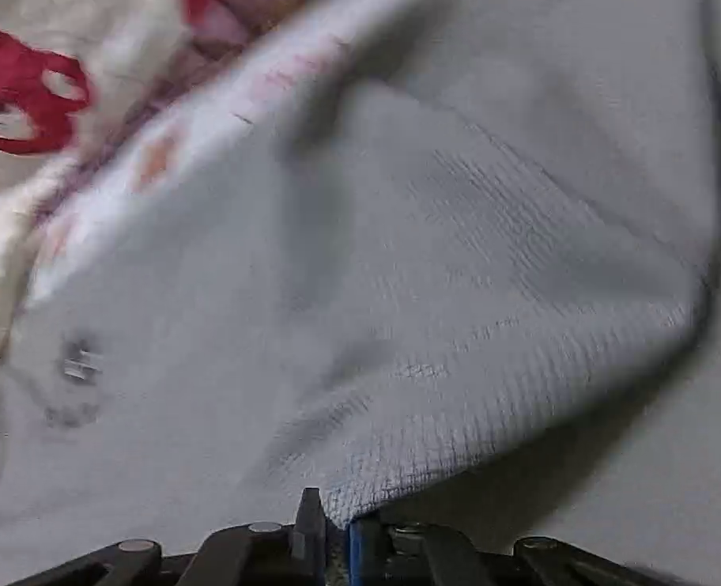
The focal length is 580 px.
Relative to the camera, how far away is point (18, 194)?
0.687m

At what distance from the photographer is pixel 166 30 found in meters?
0.454

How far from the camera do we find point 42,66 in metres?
0.484

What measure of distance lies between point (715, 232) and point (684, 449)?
0.208 ft

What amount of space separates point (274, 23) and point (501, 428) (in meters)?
0.412

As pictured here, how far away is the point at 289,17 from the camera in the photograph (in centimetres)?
43.3

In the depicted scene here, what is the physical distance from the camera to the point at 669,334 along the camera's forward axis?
0.419 feet

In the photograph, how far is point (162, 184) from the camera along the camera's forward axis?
440 millimetres

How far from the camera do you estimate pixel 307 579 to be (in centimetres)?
8.7

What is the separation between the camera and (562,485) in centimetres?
13.6

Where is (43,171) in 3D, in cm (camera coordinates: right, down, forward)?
(-39.1, -16.3, 64.6)

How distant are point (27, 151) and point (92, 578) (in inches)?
26.52

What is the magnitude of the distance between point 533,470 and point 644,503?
3.1 centimetres

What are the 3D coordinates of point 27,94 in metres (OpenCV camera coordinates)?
(-0.340, -0.218, 0.515)

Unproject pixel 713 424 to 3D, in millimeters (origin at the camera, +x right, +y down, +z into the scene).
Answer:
(91, 30, 128)

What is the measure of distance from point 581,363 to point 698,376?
0.037 metres

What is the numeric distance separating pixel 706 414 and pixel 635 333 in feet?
0.104

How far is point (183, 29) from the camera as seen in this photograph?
0.454 metres
